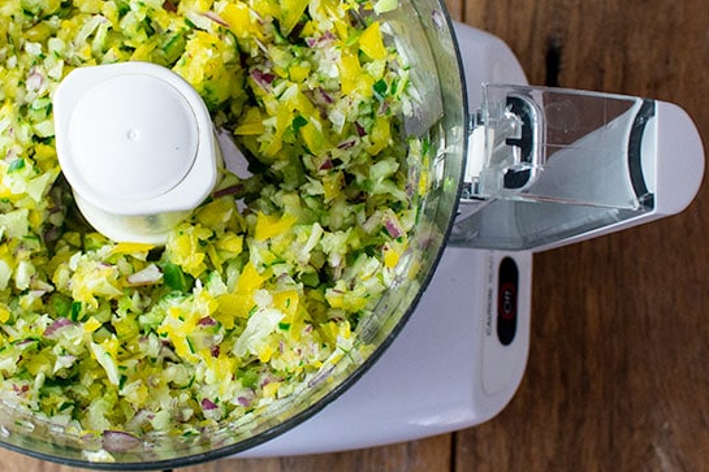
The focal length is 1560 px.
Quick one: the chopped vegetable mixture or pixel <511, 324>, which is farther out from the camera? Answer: Pixel <511, 324>.
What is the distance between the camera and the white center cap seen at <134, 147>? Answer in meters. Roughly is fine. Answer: About 0.49 metres.
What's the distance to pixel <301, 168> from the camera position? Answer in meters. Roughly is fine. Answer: About 0.53 metres.
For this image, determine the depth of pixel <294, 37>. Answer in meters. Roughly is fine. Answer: About 0.53 metres.
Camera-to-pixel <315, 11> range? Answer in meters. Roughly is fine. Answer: About 0.53 metres.
